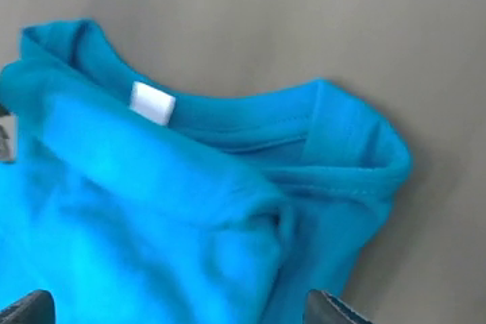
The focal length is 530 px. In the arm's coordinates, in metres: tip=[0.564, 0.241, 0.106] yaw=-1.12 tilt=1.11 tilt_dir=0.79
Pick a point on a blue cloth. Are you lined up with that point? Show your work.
Blue cloth: at (178, 239)
Going straight down, the gripper lands at: (246, 301)
Gap right in the picture ≈ -0.032 m
Gap up in the picture ≈ 0.023 m
Picture right, in the arm's axes = (cos(yaw), sin(yaw)) = (cos(-1.12), sin(-1.12)) = (0.436, -0.900)
Picture up, in the arm's axes = (-sin(yaw), cos(yaw)) = (0.900, 0.436)
Move = gap right × picture right + gap up × picture up = -0.032 × (0.436, -0.900) + 0.023 × (0.900, 0.436) = (0.007, 0.039) m
Goal = tip + move = (0.564, 0.241) + (0.007, 0.039) = (0.571, 0.280) m
Distance to move = √(0.007² + 0.039²) = 0.040 m
Lined up (within 0.02 m)? 0.040 ≥ 0.02, so no
